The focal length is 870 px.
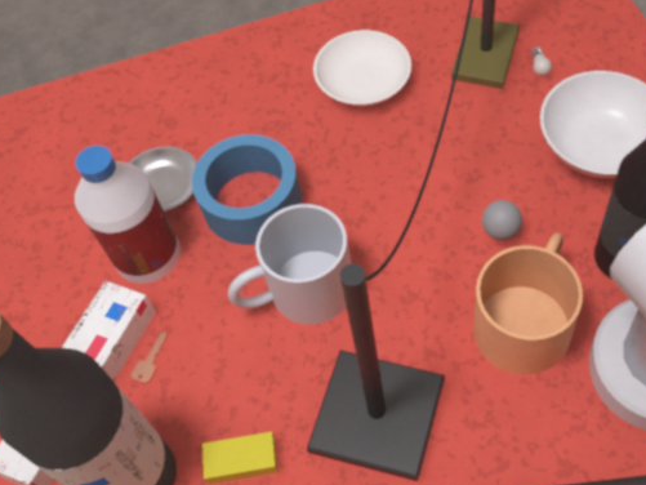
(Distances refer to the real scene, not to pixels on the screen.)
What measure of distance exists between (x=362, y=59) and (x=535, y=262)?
1.129ft

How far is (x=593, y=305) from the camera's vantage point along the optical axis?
0.804 m

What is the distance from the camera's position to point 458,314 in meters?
0.817

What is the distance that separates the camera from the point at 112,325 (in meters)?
0.813

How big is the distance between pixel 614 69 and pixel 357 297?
0.543 metres

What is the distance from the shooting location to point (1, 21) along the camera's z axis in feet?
6.762

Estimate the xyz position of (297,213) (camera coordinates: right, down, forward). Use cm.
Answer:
(-2.3, -2.7, 80.6)

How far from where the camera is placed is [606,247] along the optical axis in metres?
0.785

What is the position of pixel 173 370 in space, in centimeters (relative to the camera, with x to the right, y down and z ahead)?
(-13.6, 11.8, 82.3)

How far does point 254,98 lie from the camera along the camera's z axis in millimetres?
981

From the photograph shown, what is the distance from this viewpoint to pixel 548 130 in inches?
34.75

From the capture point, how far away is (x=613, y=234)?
2.497 ft

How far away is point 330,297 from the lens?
79.6 centimetres

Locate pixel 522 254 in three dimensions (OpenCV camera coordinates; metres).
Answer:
(0.179, 0.011, 0.766)
